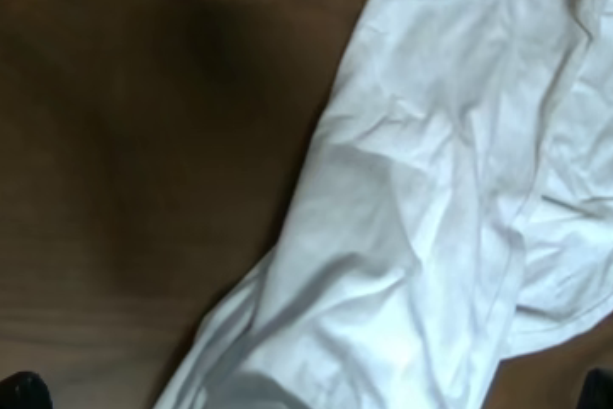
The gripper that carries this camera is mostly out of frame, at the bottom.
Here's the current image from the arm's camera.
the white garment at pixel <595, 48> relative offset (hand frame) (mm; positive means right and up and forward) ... (196, 3, 306)
